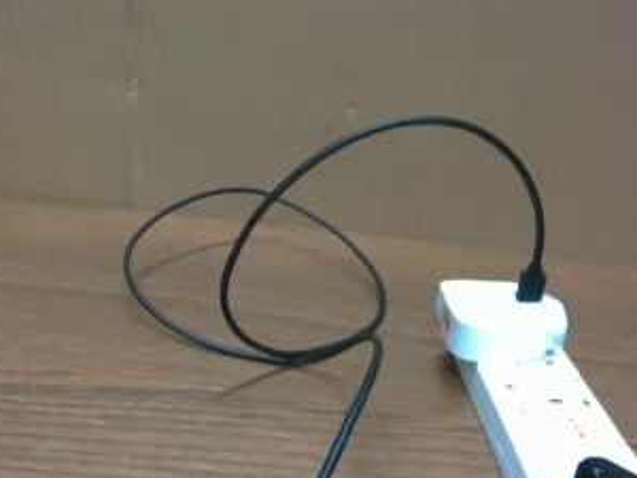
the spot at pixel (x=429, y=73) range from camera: 0.576 metres.
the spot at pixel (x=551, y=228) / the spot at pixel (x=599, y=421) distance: 0.272 metres.
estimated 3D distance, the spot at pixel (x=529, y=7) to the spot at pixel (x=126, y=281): 0.375 metres.
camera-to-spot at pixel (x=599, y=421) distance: 0.384 metres.
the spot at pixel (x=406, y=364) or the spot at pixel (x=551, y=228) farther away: The spot at pixel (x=551, y=228).
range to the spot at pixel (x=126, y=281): 0.507 metres.
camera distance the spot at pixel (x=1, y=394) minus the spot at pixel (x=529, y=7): -0.177 metres.
